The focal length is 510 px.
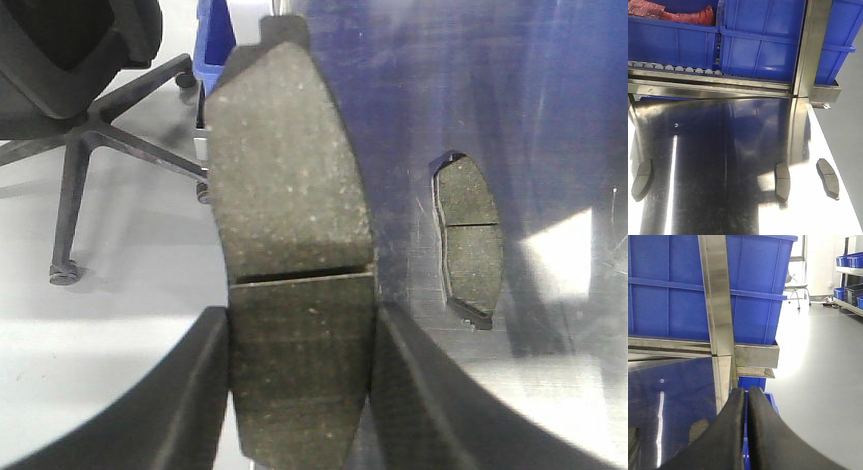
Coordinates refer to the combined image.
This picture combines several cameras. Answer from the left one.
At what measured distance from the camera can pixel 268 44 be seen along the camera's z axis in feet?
0.37

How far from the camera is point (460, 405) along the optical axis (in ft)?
0.26

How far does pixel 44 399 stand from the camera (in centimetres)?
108.4

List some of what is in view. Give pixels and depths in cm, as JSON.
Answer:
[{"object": "office chair", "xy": [75, 77], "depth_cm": 74.6}]

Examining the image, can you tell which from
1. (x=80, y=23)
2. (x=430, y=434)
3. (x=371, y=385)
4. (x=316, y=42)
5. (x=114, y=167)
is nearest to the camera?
(x=430, y=434)

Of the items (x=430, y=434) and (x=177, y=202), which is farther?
(x=177, y=202)

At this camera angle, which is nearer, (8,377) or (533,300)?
(533,300)

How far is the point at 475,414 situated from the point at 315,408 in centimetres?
5.6

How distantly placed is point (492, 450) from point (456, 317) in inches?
9.69

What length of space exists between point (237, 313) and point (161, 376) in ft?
0.11

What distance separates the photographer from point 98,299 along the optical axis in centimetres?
116.9

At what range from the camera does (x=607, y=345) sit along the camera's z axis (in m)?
0.29

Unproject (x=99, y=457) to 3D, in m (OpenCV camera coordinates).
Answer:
(-0.026, 0.027, 0.063)

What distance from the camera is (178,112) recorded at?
4.361 ft

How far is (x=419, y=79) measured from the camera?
1.196 ft

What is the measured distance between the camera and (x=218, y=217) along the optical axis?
11.7cm

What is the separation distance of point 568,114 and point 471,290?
14.6 centimetres

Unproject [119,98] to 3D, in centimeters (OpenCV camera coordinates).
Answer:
(-45.0, -31.5, 116.7)
